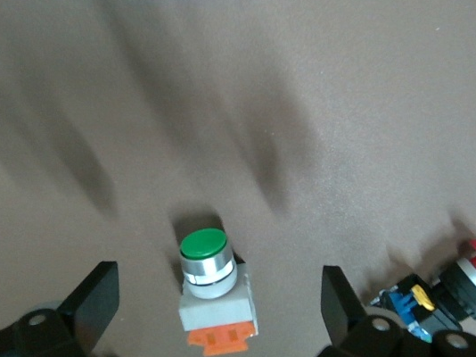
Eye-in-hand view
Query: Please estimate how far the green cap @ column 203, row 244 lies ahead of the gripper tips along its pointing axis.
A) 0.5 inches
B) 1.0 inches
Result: A)
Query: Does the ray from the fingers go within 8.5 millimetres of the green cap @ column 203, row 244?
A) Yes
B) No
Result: B)
